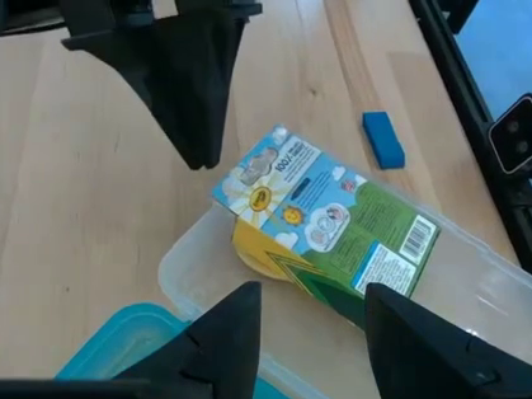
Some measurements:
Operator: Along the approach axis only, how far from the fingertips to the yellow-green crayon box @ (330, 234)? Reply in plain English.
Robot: The approach depth from the fingertips to the yellow-green crayon box is about 0.109 meters.
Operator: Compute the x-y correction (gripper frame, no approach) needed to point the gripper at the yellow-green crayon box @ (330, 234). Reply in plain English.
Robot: The sideways and vertical offset from the gripper's axis to the yellow-green crayon box @ (330, 234) is 0.018 meters to the right and 0.020 meters down.
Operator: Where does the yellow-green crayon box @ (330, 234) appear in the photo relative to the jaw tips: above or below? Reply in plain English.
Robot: The yellow-green crayon box @ (330, 234) appears above the jaw tips in the photo.
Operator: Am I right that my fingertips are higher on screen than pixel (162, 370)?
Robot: Yes.
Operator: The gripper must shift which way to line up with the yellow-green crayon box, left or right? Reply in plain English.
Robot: To line up with the yellow-green crayon box, the gripper must shift right.
